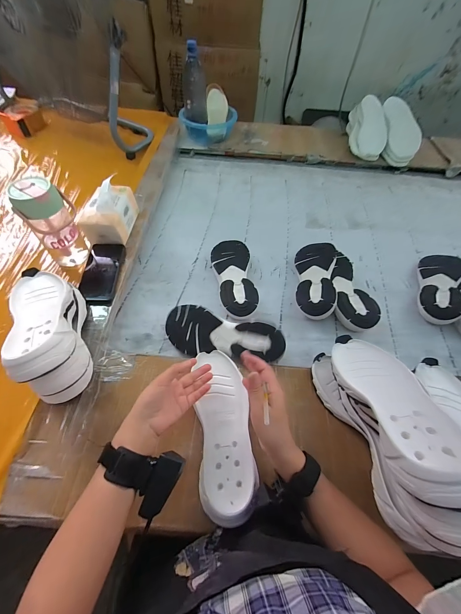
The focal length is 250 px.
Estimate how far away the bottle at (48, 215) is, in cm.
56.5
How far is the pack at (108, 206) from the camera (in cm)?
64.3
